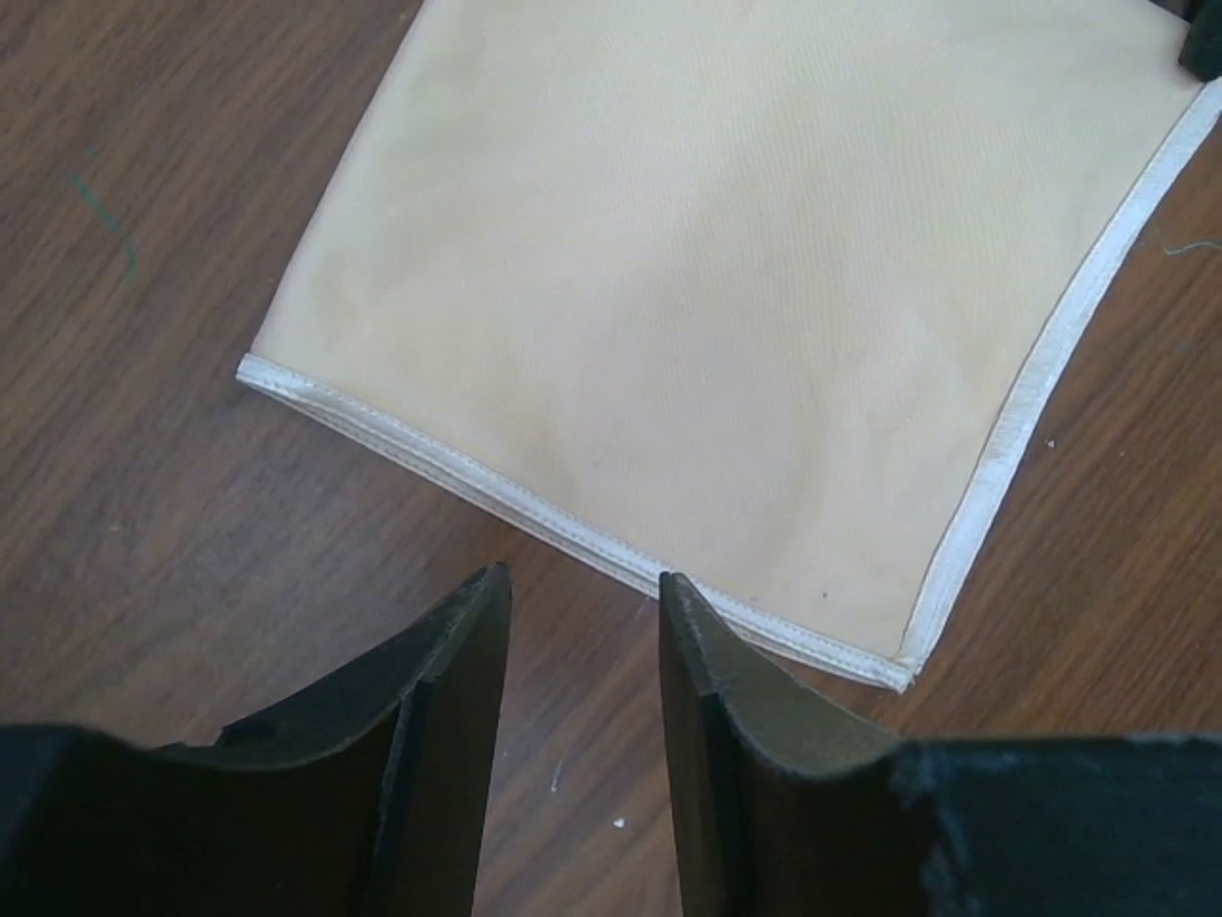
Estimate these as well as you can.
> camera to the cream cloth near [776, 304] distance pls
24.6 centimetres
